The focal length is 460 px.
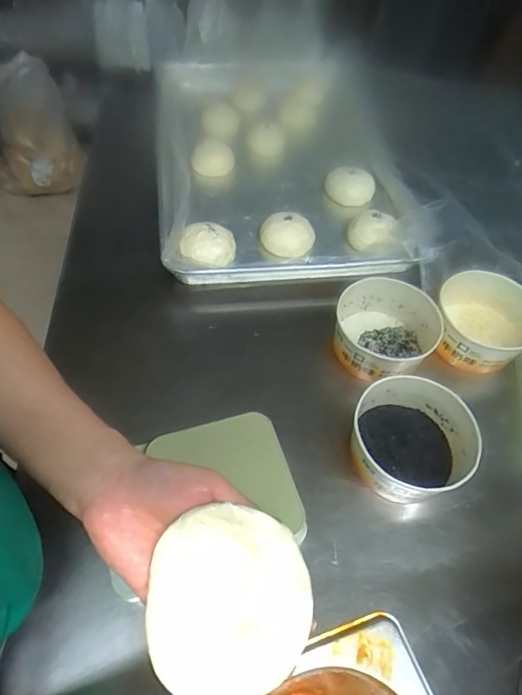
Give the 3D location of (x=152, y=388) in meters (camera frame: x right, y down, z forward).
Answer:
(-0.142, 0.054, 0.599)

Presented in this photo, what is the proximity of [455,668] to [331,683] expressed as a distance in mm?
142

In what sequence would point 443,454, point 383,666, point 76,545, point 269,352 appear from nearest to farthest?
1. point 383,666
2. point 76,545
3. point 443,454
4. point 269,352

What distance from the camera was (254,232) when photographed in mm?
723

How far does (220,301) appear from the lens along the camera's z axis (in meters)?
0.674

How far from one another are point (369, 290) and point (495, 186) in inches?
15.19

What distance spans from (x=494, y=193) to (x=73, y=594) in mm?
855

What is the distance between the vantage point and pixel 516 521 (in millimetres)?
495

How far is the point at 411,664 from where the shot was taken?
289 mm

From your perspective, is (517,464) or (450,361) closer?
(517,464)

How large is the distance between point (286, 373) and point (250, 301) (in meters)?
0.157

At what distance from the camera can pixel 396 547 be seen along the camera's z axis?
47.1 centimetres

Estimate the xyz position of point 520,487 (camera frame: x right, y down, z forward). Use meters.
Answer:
(0.295, 0.159, 0.519)

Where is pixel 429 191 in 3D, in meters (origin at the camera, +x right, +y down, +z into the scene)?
(0.292, -0.272, 0.794)

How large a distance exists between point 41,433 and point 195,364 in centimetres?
31.7

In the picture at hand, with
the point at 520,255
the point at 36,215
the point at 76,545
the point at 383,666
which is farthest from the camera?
the point at 36,215

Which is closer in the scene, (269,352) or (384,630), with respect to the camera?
(384,630)

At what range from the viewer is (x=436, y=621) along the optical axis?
432 mm

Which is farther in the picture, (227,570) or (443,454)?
(443,454)

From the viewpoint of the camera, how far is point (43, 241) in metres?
2.056

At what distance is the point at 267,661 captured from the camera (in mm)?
277

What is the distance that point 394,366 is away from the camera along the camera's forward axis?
539 millimetres

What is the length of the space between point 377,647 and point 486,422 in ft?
1.238
